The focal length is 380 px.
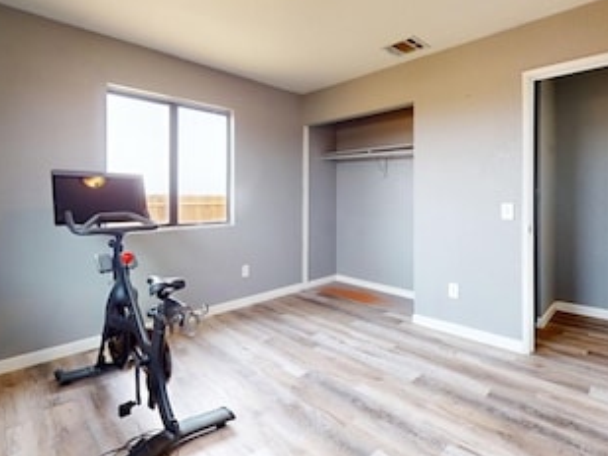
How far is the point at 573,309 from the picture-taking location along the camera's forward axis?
3.74 metres

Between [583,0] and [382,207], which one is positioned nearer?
[583,0]

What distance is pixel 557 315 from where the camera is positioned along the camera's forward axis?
367 cm

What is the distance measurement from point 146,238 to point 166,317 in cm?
151

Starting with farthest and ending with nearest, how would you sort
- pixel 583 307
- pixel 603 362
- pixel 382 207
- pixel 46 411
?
pixel 382 207
pixel 583 307
pixel 603 362
pixel 46 411

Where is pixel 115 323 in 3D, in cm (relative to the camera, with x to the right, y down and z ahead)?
(-110, 54, 228)

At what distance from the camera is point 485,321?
297cm

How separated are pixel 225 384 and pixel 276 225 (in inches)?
80.6

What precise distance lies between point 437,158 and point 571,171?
5.05ft

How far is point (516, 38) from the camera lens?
2.59 metres

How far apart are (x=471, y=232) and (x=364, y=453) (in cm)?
186

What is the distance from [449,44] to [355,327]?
2.45 meters

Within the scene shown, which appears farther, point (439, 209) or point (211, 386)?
point (439, 209)

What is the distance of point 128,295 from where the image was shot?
217cm

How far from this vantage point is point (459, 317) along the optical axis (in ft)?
10.2

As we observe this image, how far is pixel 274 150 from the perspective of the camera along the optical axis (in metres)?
4.09

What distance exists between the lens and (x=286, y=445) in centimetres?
185

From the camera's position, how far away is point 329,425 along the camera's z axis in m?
2.00

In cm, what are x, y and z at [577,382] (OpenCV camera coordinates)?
(165, 91, 239)

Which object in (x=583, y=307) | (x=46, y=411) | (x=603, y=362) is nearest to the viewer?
(x=46, y=411)

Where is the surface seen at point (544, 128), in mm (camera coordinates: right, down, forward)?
(2073, -878, 3219)

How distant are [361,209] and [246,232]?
155 centimetres
